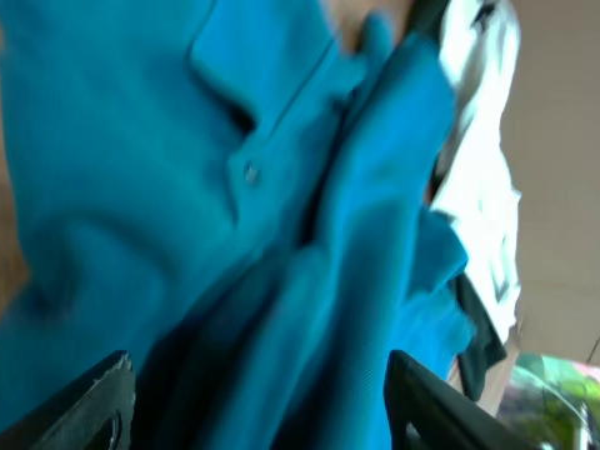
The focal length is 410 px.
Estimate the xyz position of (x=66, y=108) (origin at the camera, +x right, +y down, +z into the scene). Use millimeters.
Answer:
(-73, -37, 121)

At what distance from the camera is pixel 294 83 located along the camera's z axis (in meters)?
0.239

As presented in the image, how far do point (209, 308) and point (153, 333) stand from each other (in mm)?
26

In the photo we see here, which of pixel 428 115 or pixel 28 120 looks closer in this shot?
pixel 28 120

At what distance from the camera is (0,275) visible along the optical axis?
0.121 metres

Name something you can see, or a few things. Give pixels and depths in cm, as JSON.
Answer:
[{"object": "shirt", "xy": [174, 188], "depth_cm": 14.7}]

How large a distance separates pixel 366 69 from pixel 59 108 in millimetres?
223

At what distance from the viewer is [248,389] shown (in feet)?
0.444

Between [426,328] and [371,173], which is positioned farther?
[426,328]

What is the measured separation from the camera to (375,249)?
231 mm

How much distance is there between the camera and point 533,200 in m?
0.790

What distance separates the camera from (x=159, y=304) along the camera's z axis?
140 millimetres

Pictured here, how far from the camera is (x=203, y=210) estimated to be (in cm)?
15.7

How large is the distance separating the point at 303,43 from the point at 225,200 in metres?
0.127

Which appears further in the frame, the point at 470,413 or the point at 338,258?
the point at 338,258

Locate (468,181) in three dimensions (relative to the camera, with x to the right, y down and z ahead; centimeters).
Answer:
(18.5, -4.8, 46.7)

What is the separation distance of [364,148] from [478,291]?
1.127 ft

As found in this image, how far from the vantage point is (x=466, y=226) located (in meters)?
0.495
